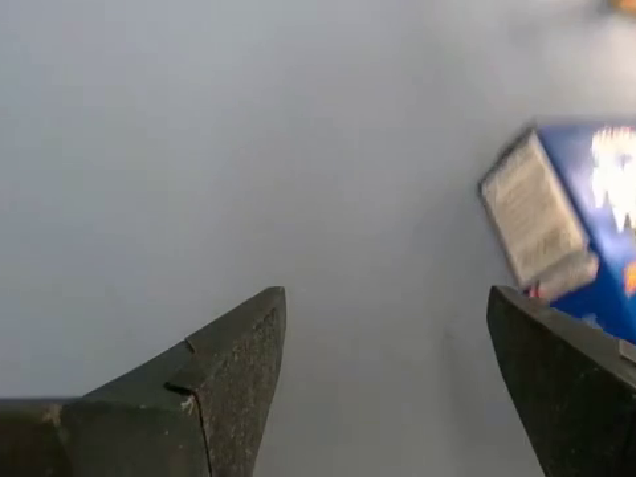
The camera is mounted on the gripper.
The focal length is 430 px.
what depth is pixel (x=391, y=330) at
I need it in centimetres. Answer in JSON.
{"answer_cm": 13.8}
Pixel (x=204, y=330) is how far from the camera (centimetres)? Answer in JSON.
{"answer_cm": 8.2}
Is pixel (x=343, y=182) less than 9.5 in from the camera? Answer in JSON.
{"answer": true}
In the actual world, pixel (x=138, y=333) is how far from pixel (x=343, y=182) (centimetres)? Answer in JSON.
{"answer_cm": 8.3}
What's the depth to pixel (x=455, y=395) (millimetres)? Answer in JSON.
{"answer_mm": 133}
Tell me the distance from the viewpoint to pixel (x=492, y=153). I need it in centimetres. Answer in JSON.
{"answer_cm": 17.9}
